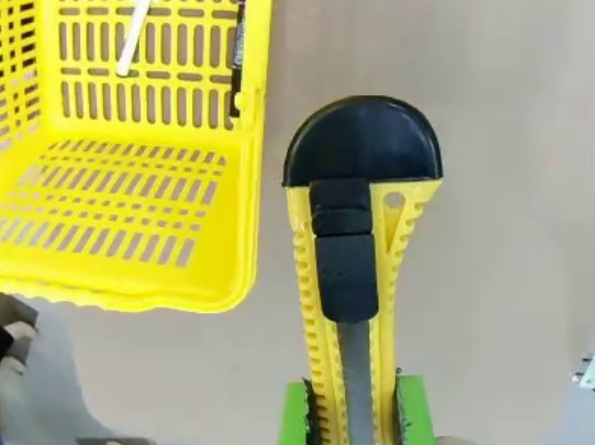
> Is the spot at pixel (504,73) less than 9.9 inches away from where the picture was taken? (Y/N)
N
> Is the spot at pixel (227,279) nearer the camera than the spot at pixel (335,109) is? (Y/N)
N
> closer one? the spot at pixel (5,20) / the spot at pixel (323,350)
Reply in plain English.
Between the spot at pixel (323,350) and the spot at pixel (5,20), the nearer to the camera turns out to be the spot at pixel (323,350).
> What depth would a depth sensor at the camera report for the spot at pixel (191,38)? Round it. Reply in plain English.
The spot at pixel (191,38) sits 17 inches from the camera.
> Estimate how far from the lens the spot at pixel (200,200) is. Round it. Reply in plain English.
The scene depth at the spot at pixel (200,200) is 16 inches.
